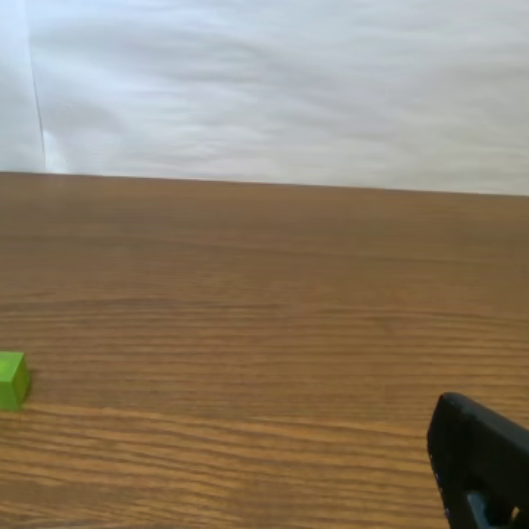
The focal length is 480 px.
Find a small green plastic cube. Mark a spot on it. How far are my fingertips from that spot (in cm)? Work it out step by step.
Where the fingertips would meet: at (196, 417), depth ≈ 9.9 cm
Small green plastic cube: at (2, 375), depth ≈ 30.0 cm
Forward = object depth - fingertip depth = 30.0 - 9.9 = 20.1 cm
Right of the fingertips ≈ -12.1 cm
Down from the fingertips ≈ 3.6 cm
Total distance = sqrt(forward^2 + right^2 + down^2) = sqrt(20.1^2 + (-12.1)^2 + 3.6^2) = 23.7 cm
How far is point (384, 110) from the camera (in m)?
0.581
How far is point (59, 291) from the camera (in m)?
0.427
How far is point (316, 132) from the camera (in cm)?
60.2
